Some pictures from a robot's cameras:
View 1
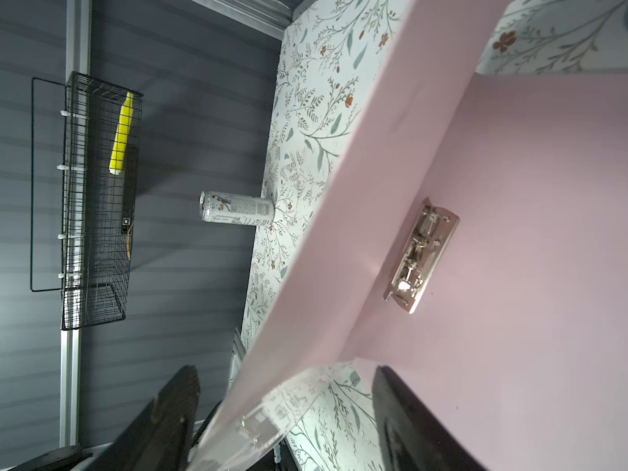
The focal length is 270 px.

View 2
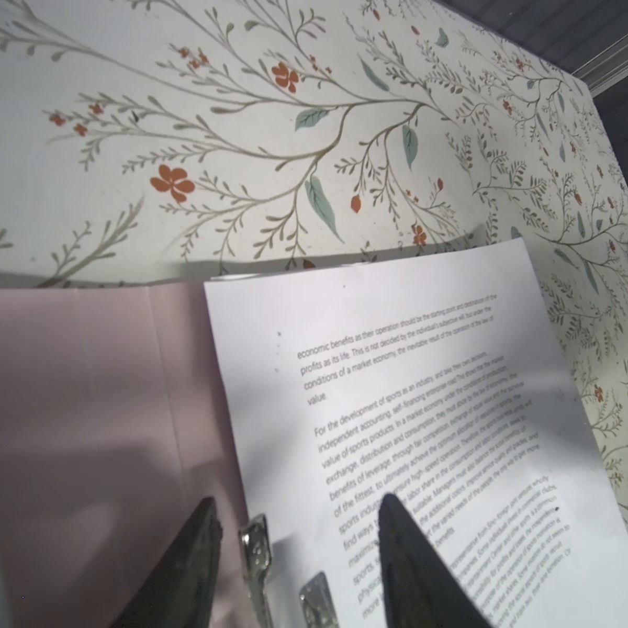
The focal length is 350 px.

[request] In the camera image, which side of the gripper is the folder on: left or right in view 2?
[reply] left
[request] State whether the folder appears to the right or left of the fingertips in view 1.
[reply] right
